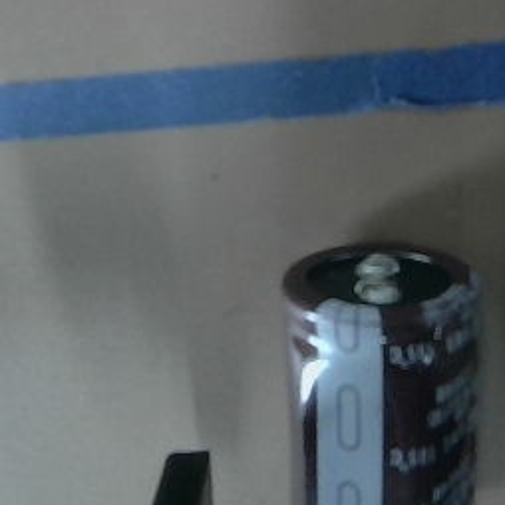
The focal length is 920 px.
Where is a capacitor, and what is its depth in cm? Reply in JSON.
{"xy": [380, 317], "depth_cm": 12.8}
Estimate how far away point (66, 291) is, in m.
0.166
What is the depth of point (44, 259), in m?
0.164
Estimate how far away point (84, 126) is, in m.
0.156
